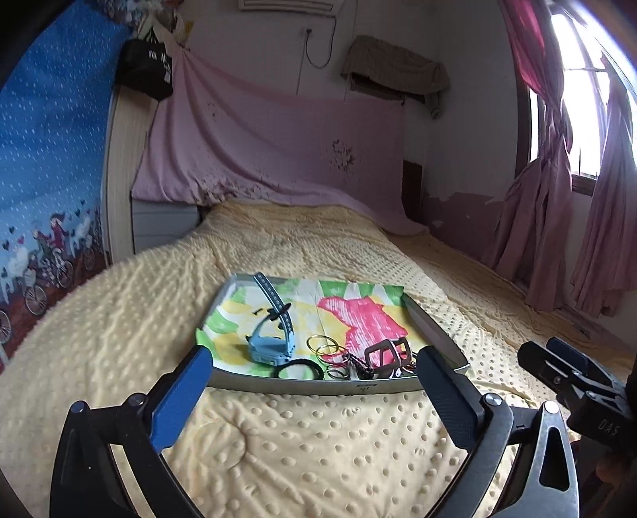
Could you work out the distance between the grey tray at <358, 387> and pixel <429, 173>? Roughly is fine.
~183 centimeters
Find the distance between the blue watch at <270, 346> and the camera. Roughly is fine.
~28 centimeters
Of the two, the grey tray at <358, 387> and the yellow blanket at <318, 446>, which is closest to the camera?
the yellow blanket
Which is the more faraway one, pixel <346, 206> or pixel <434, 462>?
pixel <346, 206>
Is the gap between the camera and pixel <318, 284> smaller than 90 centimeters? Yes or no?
yes
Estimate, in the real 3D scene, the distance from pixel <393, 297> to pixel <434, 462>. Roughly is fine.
~35 centimeters
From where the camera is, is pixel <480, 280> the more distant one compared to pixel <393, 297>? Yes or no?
yes
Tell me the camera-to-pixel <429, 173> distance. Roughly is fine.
~159 centimeters
